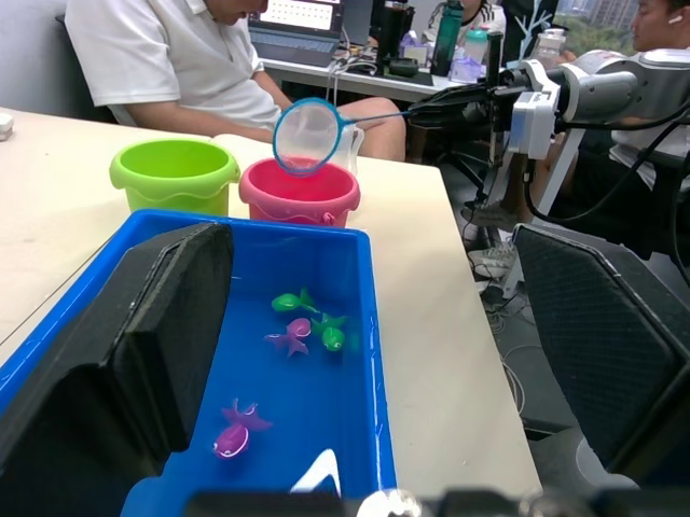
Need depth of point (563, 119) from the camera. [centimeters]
It's 35.9 cm away.

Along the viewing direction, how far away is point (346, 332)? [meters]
I'd say 0.310 m.

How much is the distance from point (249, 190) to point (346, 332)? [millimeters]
Best guess: 153 mm.

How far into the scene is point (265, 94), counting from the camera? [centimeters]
95.2 cm, roughly.

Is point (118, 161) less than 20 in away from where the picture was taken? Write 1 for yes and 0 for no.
1

